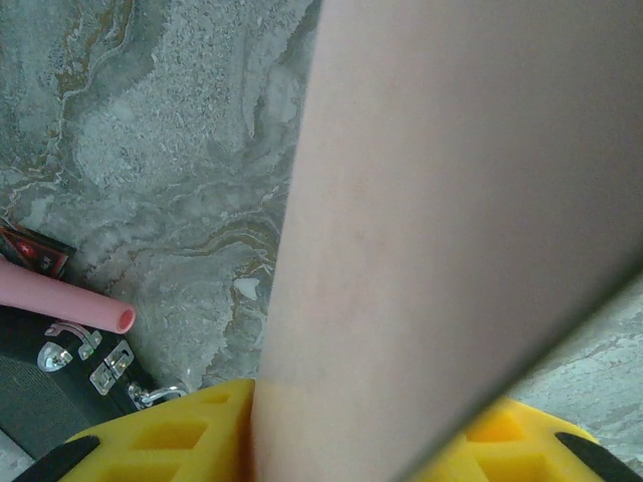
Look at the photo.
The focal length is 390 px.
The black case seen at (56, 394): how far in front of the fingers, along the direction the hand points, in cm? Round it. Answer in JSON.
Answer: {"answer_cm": 16}
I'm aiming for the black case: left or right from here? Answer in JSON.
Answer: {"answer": "left"}
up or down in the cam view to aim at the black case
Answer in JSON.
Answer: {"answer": "down"}
